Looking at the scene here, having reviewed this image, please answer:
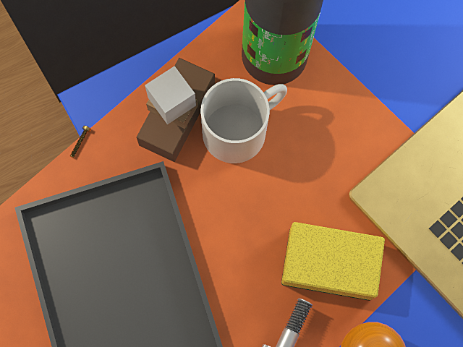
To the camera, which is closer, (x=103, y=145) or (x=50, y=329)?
(x=50, y=329)

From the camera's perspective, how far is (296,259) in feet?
3.076

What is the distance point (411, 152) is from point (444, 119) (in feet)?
0.209

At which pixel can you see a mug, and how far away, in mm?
(237, 118), 1020 mm

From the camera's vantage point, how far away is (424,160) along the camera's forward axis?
3.282 ft

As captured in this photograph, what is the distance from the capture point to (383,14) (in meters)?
1.066

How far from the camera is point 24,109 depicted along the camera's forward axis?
1.689 m

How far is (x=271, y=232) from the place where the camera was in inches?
38.84

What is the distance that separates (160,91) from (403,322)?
40.4cm

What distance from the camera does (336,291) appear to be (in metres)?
0.938

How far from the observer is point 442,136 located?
1009 mm

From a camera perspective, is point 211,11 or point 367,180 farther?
point 211,11

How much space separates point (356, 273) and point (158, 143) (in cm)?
28.7

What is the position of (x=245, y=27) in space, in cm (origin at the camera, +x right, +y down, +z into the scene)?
(1.7, -17.3, 93.9)

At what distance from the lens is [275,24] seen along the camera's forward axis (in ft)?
2.838

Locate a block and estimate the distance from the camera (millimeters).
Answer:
(171, 95), 921 millimeters

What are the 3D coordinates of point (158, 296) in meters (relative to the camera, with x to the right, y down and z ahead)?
(-0.089, 0.150, 0.961)

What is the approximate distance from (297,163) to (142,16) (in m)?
0.658

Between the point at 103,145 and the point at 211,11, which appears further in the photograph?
the point at 211,11
